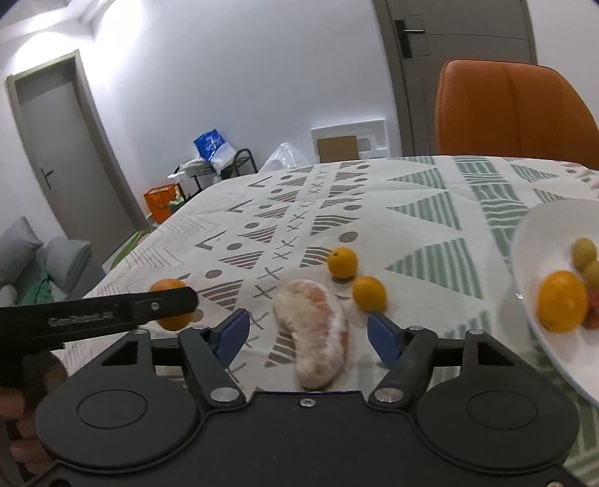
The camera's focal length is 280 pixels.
1. Determine whether the spot at pixel column 411, row 132 is located at a distance greater than 200 cm from the camera.
no
2. Depth order question: does the spot at pixel column 335, row 205 come after the wedge @ column 318, row 333 going away from the camera?
yes
3. Assess if the spot at pixel column 394, row 123 is at a larger distance from the camera than the spot at pixel column 273, row 143.
no
4. Am I right that the spot at pixel column 469, row 351 is closer to the camera than the spot at pixel column 140, row 198, or not?
yes
5. Quick one: depth of the spot at pixel column 367, row 355? Report lengths in cm. Leave out the unit.
16
6. Give me the direct distance from the spot at pixel column 367, row 355 to the spot at pixel column 394, row 123. Report lengths in cm. Leave out the unit.
156
